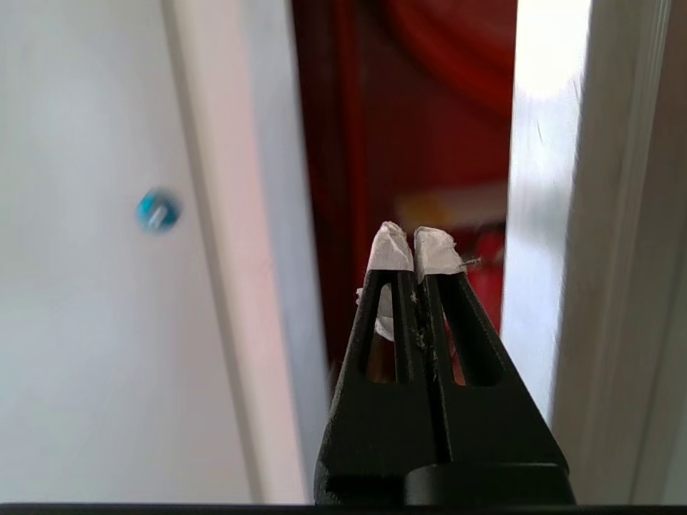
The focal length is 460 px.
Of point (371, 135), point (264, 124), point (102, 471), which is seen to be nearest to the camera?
point (264, 124)

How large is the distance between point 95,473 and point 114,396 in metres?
0.15

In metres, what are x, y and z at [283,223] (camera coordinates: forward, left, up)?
(0.388, 0.051, 0.029)

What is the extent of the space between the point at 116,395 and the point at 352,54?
56.9 centimetres

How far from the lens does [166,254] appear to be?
614mm

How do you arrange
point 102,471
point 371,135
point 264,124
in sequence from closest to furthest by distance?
point 264,124 < point 371,135 < point 102,471

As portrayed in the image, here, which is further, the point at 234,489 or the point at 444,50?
the point at 234,489

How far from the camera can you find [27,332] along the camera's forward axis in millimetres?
641

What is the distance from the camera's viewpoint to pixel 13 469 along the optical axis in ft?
2.36

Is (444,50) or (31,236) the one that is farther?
(31,236)

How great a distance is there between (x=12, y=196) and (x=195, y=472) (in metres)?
0.47

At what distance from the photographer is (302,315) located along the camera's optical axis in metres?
0.43

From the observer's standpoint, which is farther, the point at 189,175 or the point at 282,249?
the point at 189,175

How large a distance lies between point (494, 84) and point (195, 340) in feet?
1.65

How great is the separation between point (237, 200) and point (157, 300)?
18.6 centimetres

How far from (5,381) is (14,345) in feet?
0.20

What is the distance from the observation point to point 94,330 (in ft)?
2.11

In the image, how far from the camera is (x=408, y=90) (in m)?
0.50

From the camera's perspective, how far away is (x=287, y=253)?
1.316 ft

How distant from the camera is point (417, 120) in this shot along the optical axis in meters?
0.52

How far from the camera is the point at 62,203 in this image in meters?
0.59

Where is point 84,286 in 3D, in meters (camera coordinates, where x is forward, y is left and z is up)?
(0.624, 0.342, -0.038)

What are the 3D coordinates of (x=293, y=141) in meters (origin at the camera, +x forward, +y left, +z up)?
(0.372, 0.041, 0.094)
